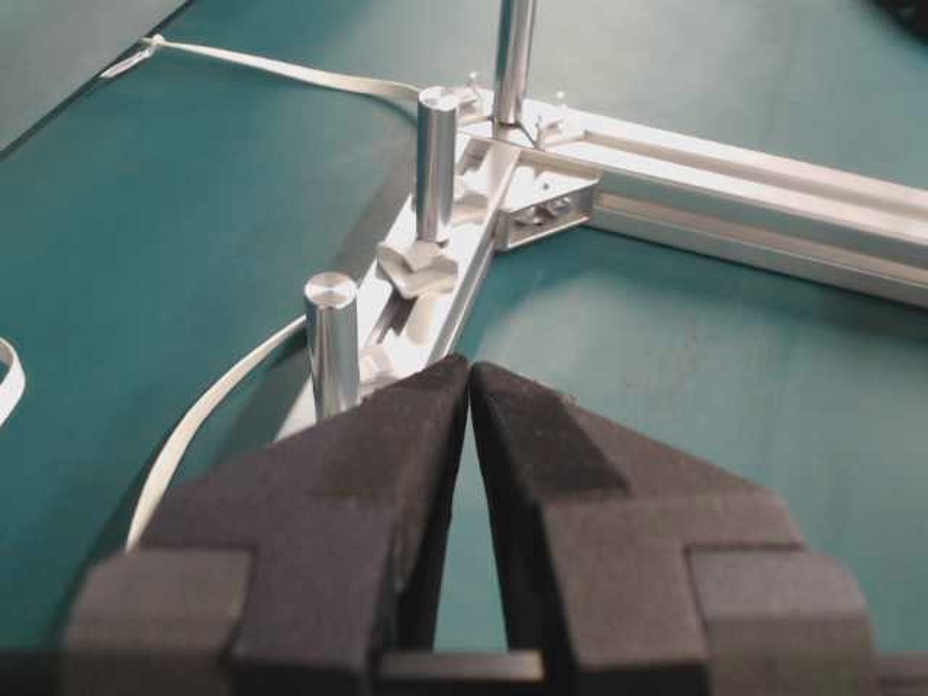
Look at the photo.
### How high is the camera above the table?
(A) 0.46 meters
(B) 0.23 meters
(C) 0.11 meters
(B)

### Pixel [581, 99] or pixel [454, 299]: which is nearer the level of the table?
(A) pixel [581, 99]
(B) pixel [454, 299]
(A)

